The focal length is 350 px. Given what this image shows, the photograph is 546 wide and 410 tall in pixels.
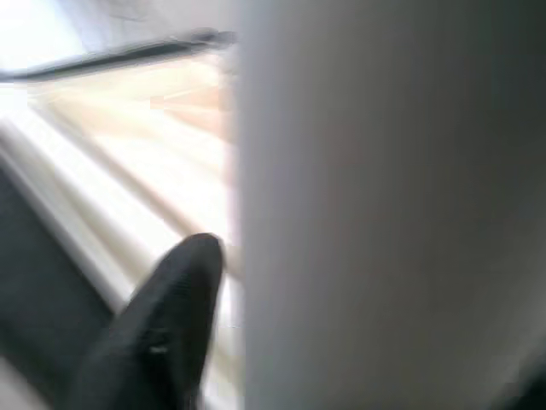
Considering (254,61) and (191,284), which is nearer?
(254,61)

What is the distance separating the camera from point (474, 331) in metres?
0.060

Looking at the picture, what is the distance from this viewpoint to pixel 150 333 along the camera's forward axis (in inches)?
2.44

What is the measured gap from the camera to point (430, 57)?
4.2 cm

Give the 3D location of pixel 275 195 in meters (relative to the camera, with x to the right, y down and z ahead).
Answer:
(0.000, -0.001, 0.052)

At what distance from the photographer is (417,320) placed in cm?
6.0

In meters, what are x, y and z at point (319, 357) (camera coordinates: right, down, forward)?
(0.009, 0.029, 0.065)

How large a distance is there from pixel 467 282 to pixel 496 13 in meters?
0.039

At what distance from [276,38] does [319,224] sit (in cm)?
2.8

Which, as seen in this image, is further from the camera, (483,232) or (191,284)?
(191,284)

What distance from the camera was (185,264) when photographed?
0.076m

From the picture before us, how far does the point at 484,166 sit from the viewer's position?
0.049m

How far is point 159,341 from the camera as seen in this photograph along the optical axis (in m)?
0.063

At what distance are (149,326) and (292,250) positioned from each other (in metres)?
0.030

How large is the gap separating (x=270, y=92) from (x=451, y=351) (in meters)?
0.055

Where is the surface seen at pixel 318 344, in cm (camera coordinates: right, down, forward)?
(0.8, 2.6, 6.4)

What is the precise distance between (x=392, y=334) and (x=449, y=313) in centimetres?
1.0

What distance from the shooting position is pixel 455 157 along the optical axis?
0.048 meters

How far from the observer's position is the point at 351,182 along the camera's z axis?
0.051m
